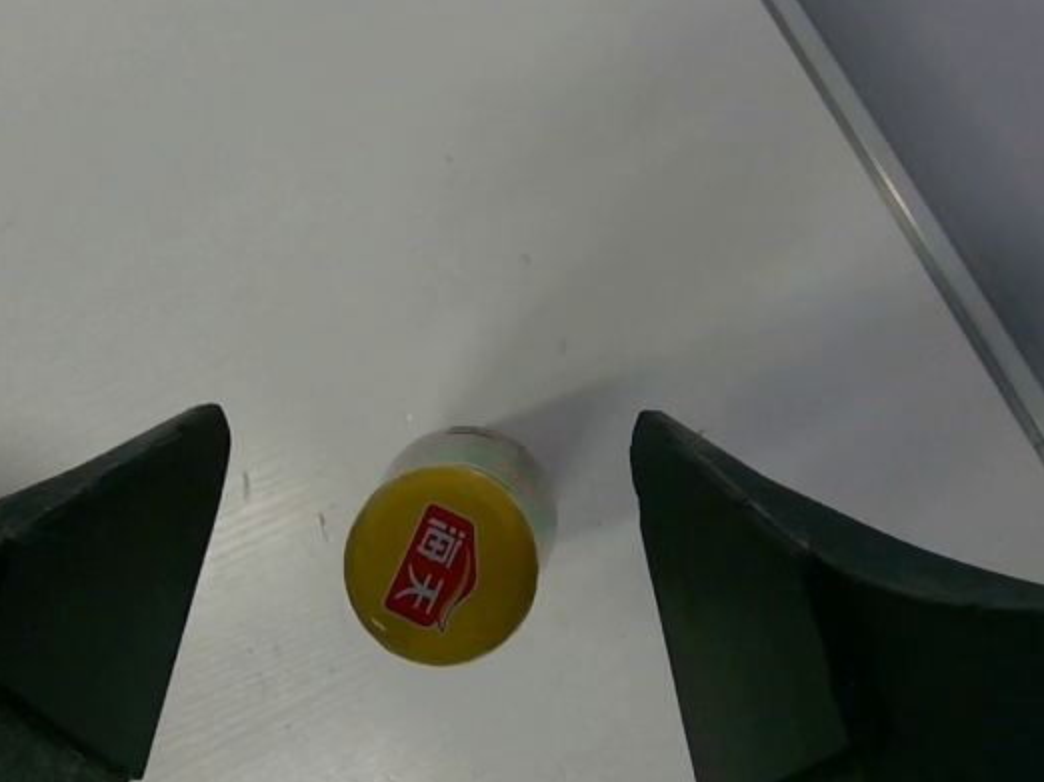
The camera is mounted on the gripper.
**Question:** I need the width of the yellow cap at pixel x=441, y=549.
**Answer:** 1.3 inches

